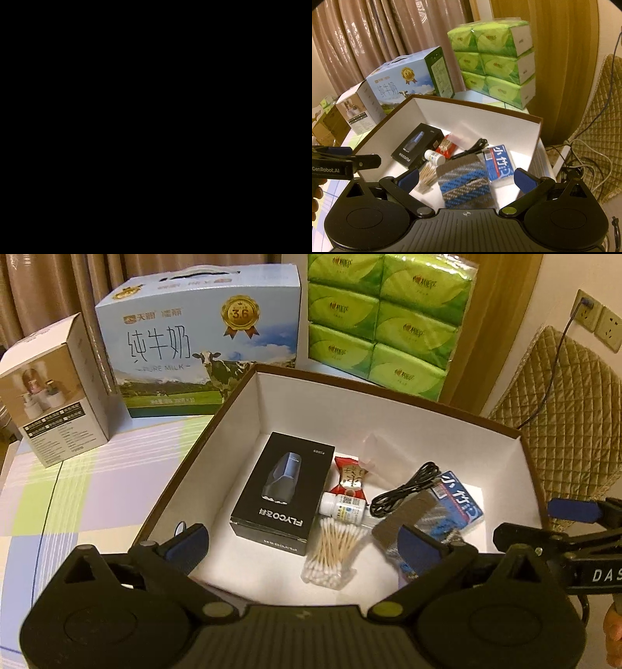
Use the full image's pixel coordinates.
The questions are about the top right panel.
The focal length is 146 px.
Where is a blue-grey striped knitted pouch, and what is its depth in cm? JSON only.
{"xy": [465, 184], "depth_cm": 24.5}
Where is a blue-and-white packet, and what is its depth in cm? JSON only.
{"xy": [498, 163], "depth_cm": 27.4}
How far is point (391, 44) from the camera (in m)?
1.002
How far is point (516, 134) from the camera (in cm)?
27.1
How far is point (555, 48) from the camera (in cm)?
40.6
